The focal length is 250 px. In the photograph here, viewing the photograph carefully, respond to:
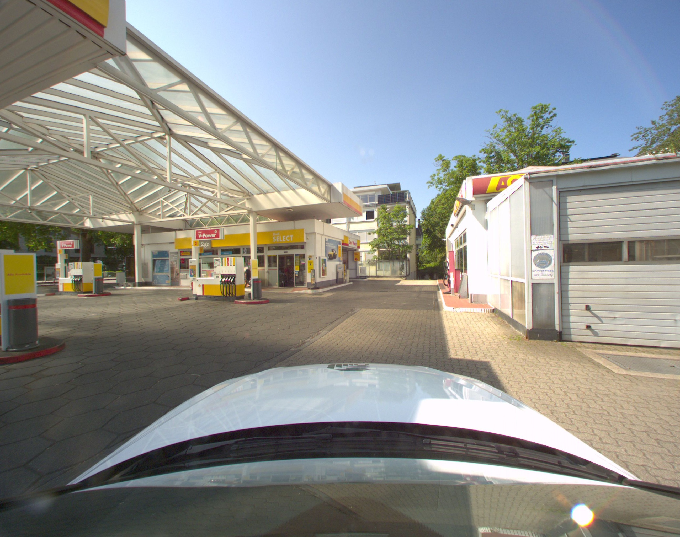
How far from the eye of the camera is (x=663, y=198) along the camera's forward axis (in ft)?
15.4

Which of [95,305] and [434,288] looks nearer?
[95,305]

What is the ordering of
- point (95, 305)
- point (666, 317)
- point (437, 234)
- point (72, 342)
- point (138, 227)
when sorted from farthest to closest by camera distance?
1. point (437, 234)
2. point (138, 227)
3. point (95, 305)
4. point (72, 342)
5. point (666, 317)

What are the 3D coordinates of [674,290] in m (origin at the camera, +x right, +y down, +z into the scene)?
(6.02, 0.43, 4.65)

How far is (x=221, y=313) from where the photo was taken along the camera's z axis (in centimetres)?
847

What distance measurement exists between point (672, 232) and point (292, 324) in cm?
817

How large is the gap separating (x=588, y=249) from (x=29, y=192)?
99.5ft

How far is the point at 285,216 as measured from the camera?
1816cm

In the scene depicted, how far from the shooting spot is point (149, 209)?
20.3 meters

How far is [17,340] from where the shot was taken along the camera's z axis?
15.1 feet

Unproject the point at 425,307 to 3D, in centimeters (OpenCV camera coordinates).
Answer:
(285, 142, 902)

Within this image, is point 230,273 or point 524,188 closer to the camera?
point 524,188

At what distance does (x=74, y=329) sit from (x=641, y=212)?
499 inches

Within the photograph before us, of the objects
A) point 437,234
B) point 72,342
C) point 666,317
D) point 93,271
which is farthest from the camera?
point 437,234

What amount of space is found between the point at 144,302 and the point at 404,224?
2473 centimetres

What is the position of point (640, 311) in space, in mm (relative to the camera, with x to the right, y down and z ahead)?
(5574, 824, 4801)

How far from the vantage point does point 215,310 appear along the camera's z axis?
8.98 metres

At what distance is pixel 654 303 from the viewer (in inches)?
186

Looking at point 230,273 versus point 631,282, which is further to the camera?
point 230,273

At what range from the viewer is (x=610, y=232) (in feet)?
16.1

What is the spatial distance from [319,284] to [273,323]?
9408 mm

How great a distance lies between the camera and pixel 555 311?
17.1 ft

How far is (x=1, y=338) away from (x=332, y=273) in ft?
49.0
